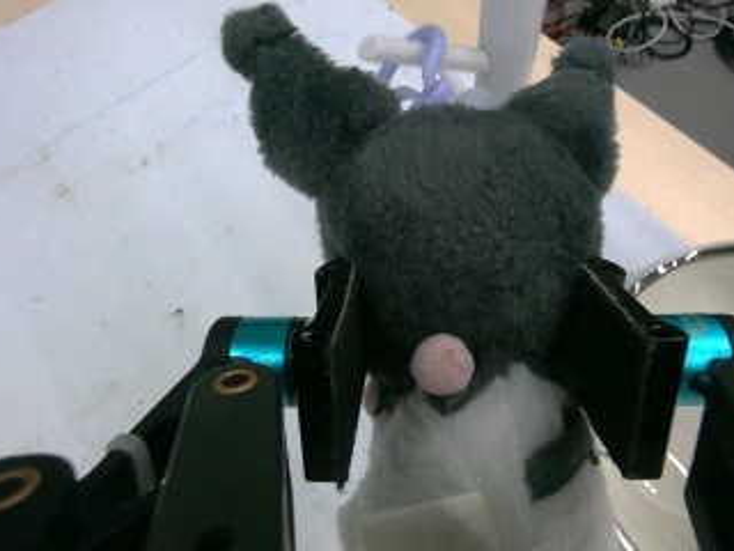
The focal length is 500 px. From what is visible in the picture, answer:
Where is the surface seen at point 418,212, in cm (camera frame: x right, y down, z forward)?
(0.8, -0.9, 7.4)

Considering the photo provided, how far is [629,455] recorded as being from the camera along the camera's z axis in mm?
69

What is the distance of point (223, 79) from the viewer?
0.361 meters

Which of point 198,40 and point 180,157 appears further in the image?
point 198,40

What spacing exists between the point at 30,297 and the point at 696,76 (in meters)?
1.329

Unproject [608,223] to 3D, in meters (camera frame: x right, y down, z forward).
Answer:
(0.140, -0.030, 0.276)

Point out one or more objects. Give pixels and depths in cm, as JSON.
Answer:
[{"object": "soft toy", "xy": [448, 242], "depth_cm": 7.2}]

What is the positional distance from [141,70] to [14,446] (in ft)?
0.853

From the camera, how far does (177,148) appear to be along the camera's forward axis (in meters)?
0.340

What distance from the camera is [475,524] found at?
5.9 centimetres

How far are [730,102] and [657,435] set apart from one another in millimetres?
1325

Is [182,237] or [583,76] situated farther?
[182,237]

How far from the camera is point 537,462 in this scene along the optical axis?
67 mm

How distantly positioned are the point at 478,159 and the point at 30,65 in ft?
1.432

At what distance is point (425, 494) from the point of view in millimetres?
64

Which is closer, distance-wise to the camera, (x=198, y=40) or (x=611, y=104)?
(x=611, y=104)

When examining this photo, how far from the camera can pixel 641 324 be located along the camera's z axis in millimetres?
67

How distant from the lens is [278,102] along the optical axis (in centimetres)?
8.8
